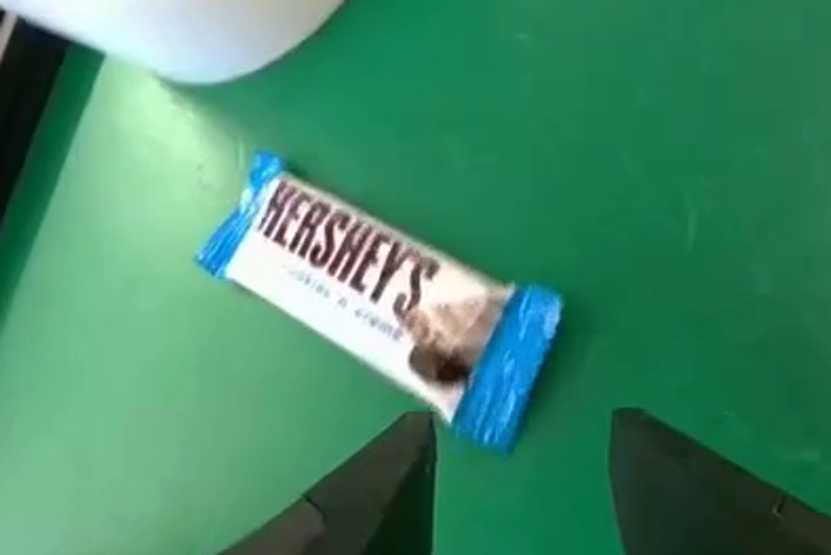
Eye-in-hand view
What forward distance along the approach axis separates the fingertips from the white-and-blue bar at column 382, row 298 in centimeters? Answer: 4.5 cm
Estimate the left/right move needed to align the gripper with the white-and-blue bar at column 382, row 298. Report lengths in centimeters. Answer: left: 2.9 cm
